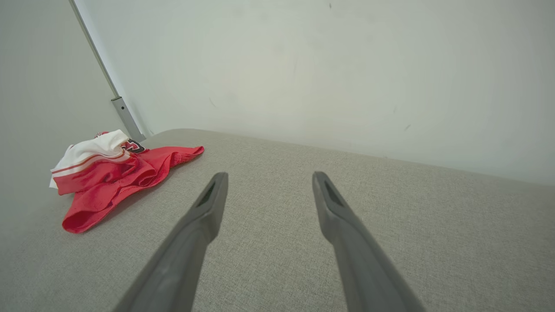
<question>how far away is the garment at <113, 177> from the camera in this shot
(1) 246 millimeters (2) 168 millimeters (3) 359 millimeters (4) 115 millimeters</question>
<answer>3</answer>
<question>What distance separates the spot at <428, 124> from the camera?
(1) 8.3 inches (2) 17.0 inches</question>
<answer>2</answer>
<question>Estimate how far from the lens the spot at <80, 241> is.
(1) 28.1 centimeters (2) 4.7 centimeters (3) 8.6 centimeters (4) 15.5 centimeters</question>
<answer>1</answer>
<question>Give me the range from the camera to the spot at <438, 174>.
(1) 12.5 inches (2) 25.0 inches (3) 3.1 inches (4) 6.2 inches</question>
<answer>1</answer>
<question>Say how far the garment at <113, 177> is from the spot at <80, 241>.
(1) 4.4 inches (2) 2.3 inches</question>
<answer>1</answer>
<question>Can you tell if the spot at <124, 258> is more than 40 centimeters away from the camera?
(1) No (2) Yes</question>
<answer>1</answer>
